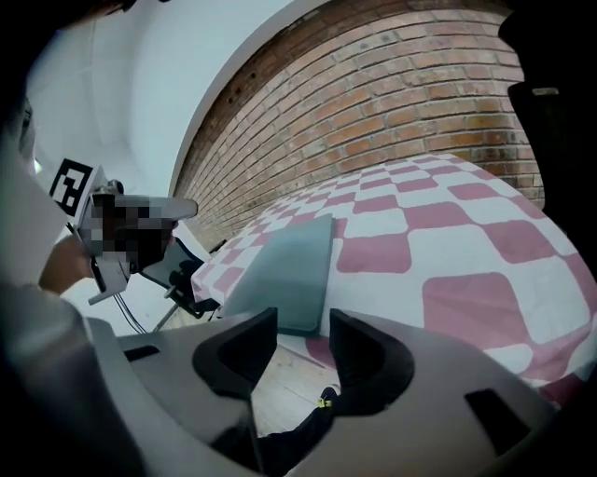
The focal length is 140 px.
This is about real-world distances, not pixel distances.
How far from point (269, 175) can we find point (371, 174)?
1.771ft

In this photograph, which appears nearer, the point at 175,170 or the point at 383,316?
the point at 383,316

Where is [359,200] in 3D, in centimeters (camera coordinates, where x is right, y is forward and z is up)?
(13.0, 29.1, 8.5)

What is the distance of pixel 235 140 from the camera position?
0.672 m

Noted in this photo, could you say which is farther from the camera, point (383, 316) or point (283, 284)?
point (283, 284)

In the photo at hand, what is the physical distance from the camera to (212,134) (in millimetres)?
703

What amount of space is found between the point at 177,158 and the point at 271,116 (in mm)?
891

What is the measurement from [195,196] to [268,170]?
1090 millimetres

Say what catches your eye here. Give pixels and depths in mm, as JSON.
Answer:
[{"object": "notebook", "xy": [284, 271], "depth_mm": 191}]

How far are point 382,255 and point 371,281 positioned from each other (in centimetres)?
3.8

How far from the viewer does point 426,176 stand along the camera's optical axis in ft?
0.788

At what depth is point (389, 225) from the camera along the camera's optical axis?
0.589 ft

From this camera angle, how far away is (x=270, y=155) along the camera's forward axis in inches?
25.63

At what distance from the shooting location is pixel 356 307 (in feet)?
0.373

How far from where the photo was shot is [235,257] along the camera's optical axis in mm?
348

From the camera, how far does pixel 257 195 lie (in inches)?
34.18

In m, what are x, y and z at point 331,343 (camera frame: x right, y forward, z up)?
(0.022, 0.086, -0.074)
